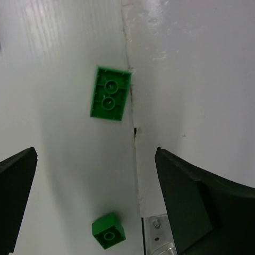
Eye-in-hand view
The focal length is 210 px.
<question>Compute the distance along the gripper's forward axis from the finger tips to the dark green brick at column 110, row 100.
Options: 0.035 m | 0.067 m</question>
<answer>0.067 m</answer>
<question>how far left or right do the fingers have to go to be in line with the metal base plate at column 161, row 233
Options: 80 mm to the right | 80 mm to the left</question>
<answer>80 mm to the right</answer>
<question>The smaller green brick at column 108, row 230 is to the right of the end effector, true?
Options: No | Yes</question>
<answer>Yes</answer>
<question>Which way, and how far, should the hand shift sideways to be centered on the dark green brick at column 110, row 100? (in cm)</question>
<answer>1.3 cm to the right.</answer>
